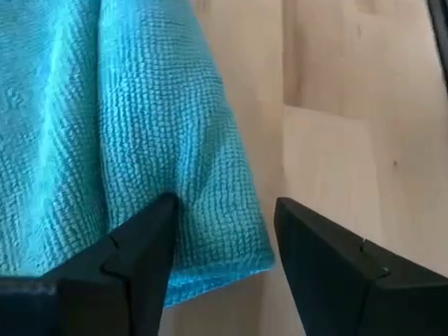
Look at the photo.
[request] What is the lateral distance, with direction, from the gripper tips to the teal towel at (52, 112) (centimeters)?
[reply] 6.1 cm left.
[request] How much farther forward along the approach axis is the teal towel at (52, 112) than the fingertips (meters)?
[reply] 0.014 m more.
